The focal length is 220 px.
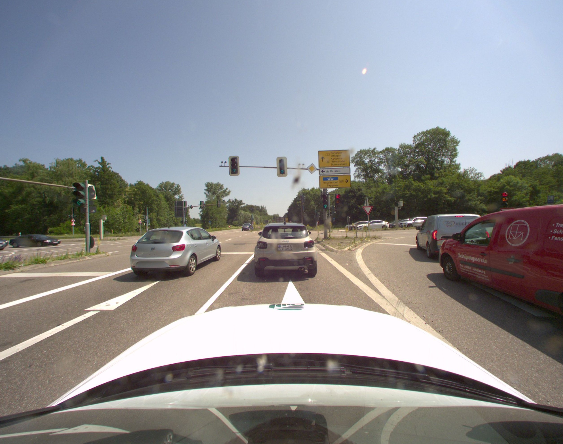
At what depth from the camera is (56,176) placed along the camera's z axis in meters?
62.5

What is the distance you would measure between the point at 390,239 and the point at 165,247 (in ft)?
50.8

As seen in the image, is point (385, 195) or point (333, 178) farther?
point (385, 195)

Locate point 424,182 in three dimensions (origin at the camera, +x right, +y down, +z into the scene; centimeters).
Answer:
(3279, -907, 4942)

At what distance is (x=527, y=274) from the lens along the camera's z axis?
3.35 m

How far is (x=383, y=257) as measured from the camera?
895 cm

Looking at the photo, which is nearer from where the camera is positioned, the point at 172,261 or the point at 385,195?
the point at 172,261

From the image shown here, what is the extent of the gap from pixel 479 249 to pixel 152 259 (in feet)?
24.8

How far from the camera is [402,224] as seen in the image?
102 feet

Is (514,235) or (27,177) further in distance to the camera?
(27,177)

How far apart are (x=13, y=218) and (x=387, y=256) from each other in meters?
91.9

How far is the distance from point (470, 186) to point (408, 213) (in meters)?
12.8

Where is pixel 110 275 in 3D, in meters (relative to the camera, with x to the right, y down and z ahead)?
(-5.09, 1.58, 6.51)

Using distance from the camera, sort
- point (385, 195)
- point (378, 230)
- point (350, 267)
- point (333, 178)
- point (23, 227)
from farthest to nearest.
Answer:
point (23, 227), point (385, 195), point (378, 230), point (333, 178), point (350, 267)

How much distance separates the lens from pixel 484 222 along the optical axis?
4.80 m

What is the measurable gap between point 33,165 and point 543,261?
96254mm

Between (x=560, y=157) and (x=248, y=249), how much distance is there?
120 m

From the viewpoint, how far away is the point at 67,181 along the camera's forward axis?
58759 millimetres

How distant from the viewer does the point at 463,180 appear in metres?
45.7

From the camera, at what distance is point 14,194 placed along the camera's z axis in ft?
198

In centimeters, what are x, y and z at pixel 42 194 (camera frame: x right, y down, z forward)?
(-7108, -795, 6534)

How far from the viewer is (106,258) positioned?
9885 mm

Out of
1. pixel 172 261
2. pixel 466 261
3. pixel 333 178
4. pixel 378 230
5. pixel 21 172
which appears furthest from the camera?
pixel 21 172
